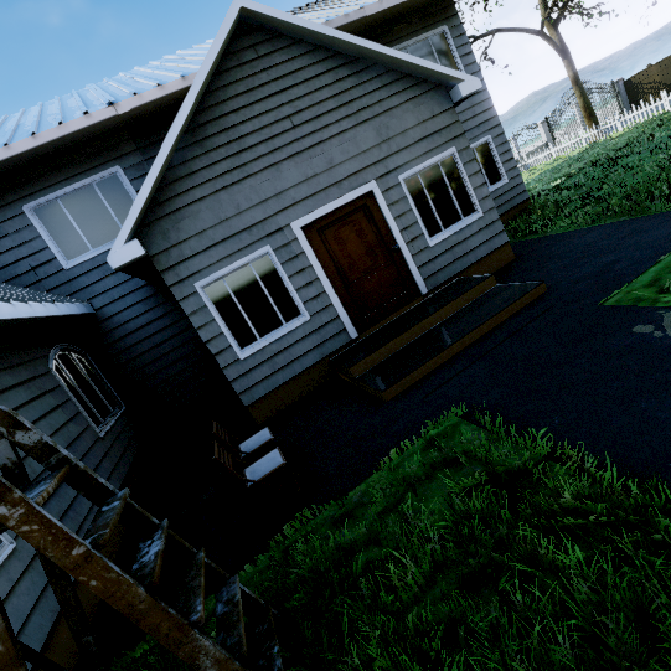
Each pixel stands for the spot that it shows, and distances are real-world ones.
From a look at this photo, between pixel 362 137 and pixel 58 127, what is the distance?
572 cm

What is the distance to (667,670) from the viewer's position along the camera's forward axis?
5.48 feet

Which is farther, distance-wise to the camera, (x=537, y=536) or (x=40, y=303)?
(x=40, y=303)

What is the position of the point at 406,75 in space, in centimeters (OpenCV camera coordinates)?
(127, -463, 702)

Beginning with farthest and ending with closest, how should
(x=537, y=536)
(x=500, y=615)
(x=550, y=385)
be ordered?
(x=550, y=385), (x=537, y=536), (x=500, y=615)

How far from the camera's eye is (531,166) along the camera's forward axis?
23008mm

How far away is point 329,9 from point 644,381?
11502 millimetres

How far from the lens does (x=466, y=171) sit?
7521 millimetres

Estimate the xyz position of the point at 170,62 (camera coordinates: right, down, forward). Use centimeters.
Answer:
(-433, -718, 1053)

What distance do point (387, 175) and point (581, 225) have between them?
424cm

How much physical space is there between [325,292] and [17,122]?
8952mm

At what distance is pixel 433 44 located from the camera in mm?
10404

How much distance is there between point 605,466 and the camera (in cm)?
266

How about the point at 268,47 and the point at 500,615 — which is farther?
the point at 268,47

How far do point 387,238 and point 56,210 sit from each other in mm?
6740

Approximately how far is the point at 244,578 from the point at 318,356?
3.87 meters

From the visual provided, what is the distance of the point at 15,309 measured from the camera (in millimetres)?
5131

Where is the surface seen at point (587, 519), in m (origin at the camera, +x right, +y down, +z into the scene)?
(1.55, 1.13, 2.41)

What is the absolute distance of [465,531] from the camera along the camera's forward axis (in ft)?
8.66

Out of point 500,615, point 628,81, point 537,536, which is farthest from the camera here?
point 628,81

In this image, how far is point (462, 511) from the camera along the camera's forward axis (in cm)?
283

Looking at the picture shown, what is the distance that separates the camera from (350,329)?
7.03 m

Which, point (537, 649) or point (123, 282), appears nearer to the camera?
point (537, 649)
